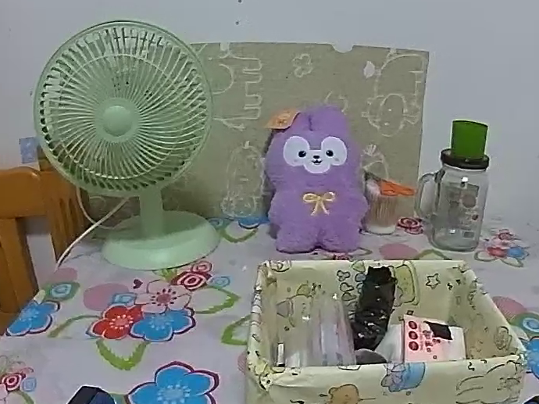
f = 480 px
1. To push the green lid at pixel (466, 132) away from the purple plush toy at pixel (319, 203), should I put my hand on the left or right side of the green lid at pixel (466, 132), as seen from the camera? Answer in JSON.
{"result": "left"}
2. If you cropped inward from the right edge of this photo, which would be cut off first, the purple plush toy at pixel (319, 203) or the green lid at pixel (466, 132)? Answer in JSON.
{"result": "the green lid"}
